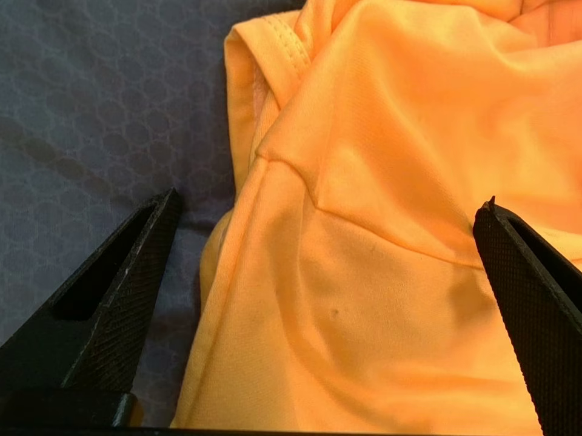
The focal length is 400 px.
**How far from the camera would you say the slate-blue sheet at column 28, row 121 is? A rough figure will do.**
Estimated at 4 inches.

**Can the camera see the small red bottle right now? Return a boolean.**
False

